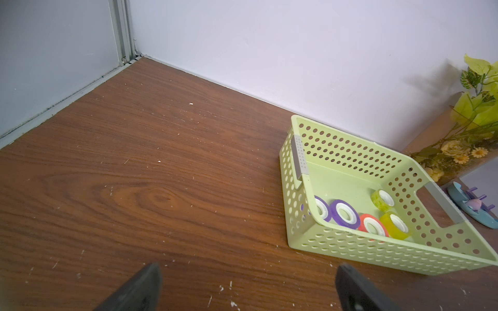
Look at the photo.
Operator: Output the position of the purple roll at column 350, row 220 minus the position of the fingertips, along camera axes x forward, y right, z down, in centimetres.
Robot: (20.4, 17.3, 3.7)
